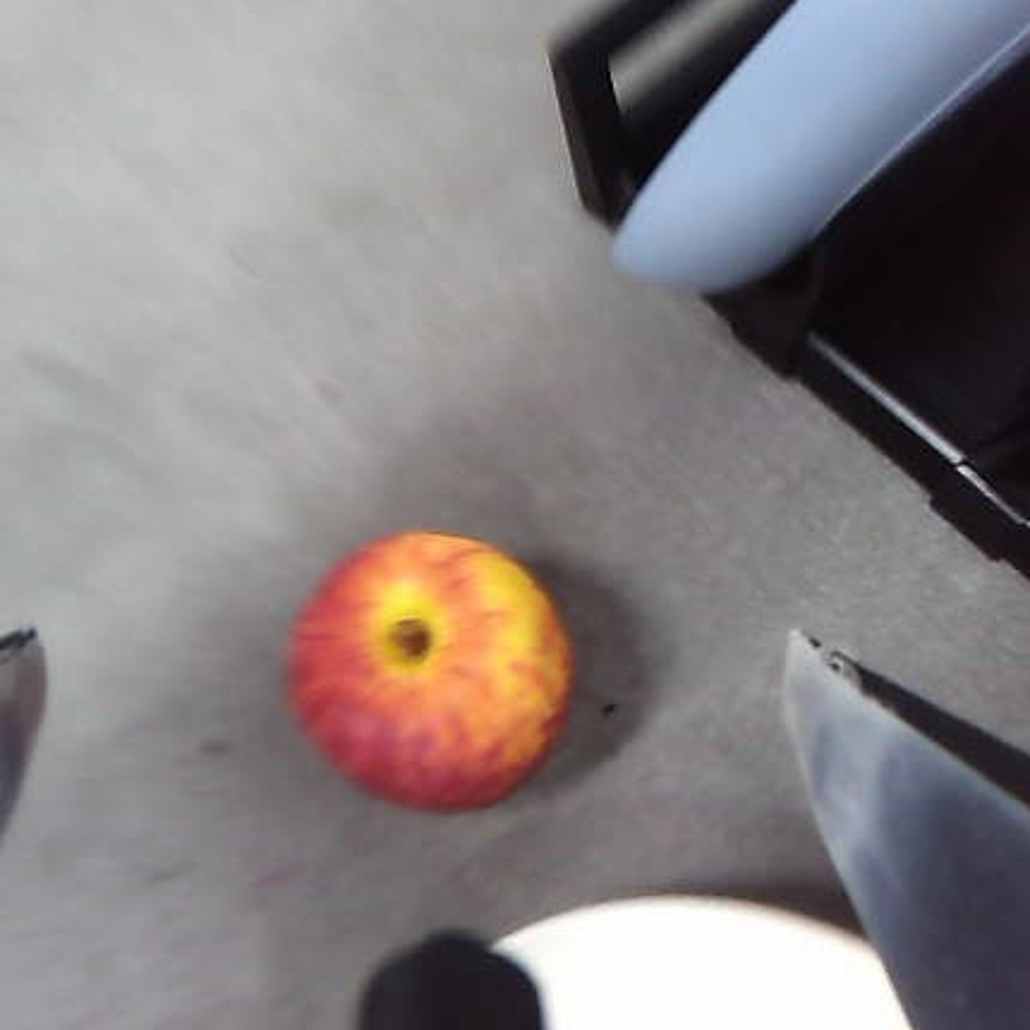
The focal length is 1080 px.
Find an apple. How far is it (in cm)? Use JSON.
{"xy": [429, 652], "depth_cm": 26.3}
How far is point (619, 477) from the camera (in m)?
0.333
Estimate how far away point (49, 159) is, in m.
0.452
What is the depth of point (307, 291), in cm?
39.1
